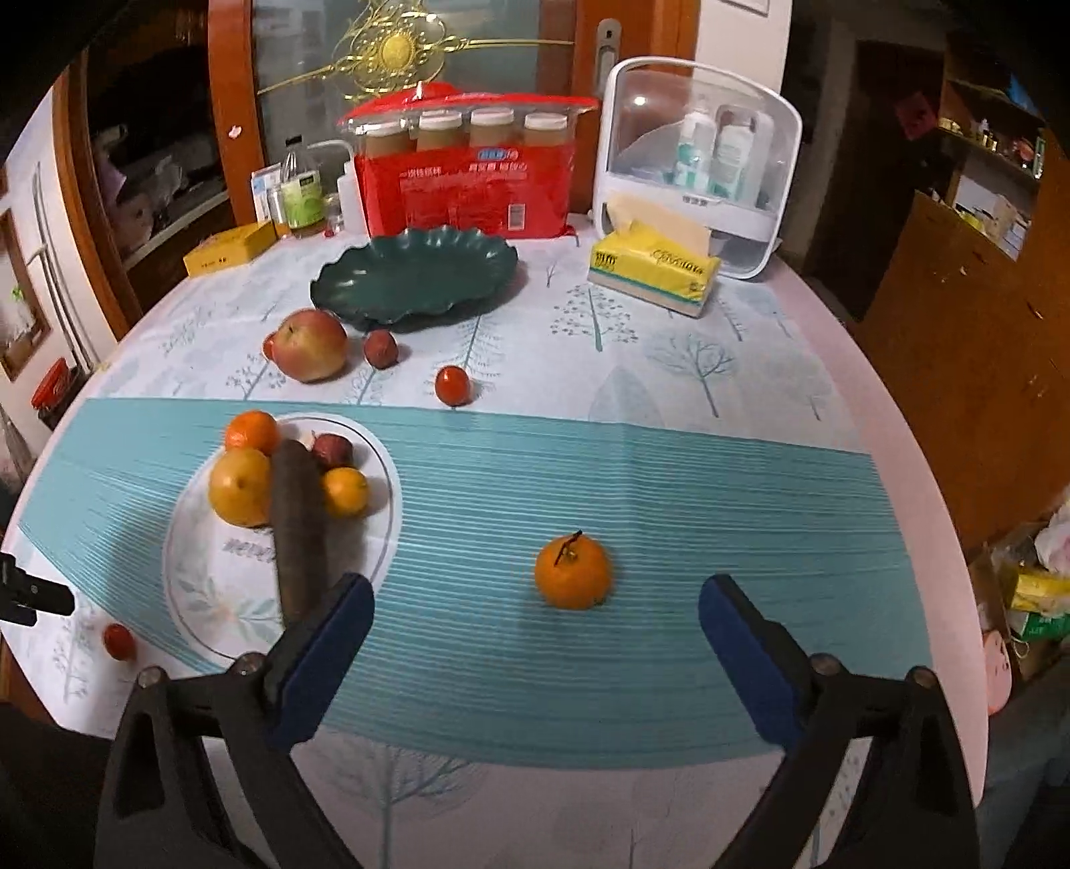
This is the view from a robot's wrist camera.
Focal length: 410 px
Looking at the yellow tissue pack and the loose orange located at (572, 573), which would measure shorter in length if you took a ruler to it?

The loose orange.

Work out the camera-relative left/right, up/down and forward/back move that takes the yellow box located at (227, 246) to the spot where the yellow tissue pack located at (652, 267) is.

67.4 centimetres right, 17.1 centimetres down and 10.2 centimetres back.

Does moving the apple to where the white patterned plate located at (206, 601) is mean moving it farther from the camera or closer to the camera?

Closer.

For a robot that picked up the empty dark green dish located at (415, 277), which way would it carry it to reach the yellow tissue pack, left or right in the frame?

Right.

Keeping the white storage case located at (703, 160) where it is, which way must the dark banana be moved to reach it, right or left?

Right.

